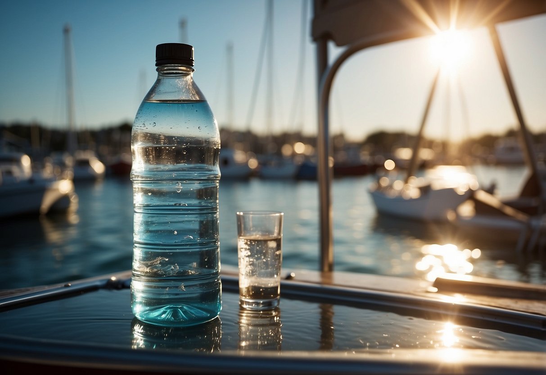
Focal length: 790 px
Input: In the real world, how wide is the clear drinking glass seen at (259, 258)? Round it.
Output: 4 centimetres.
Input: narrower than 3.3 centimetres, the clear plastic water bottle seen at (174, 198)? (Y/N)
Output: N.
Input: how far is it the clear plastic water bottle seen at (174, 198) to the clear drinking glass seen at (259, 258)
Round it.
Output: 9 centimetres.
